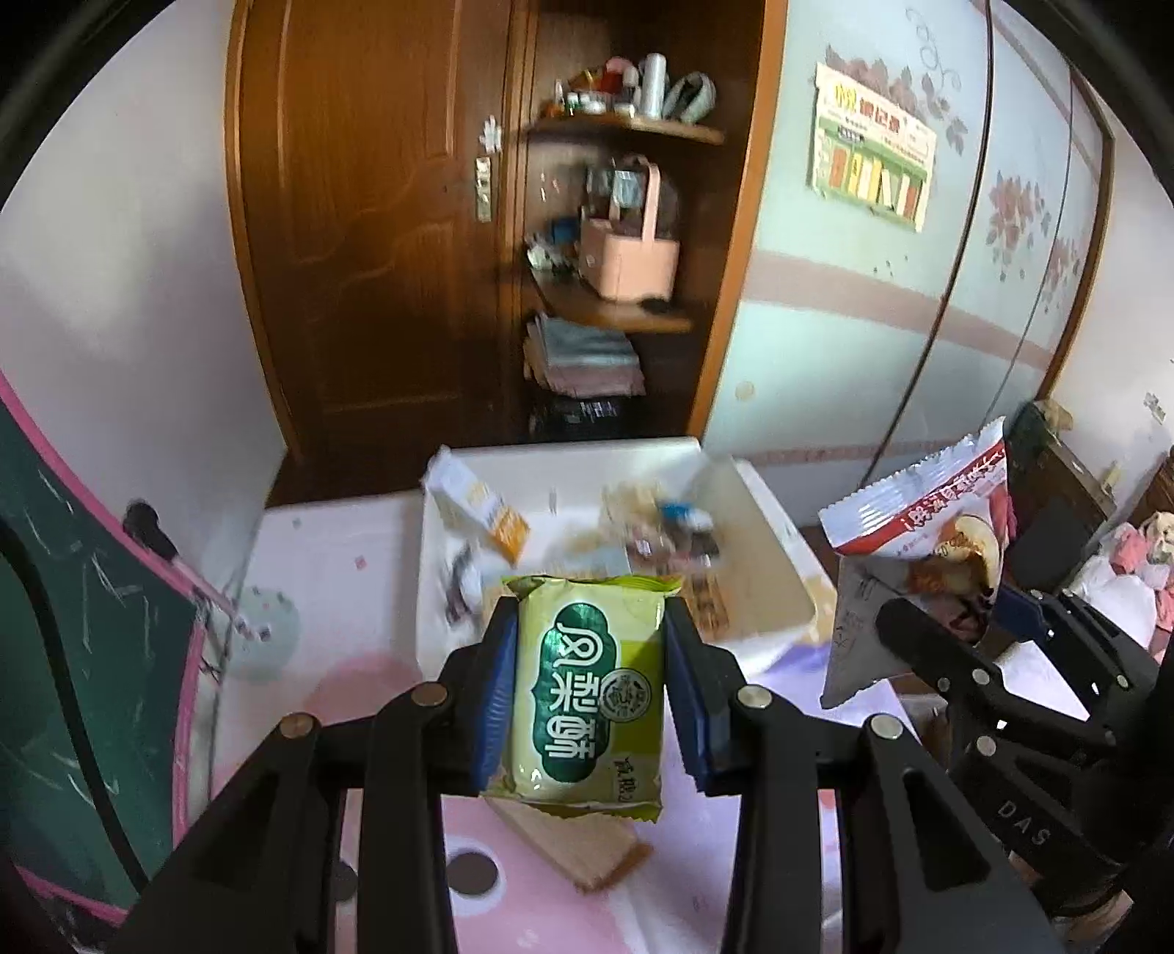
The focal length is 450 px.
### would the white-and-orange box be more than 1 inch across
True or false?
True

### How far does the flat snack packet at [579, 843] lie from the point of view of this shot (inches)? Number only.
10.1

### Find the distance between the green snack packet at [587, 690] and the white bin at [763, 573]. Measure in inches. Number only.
13.8

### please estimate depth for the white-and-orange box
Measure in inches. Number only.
17.0

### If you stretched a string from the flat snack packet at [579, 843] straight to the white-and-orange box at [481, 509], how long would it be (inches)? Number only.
12.2

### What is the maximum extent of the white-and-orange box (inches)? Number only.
5.0

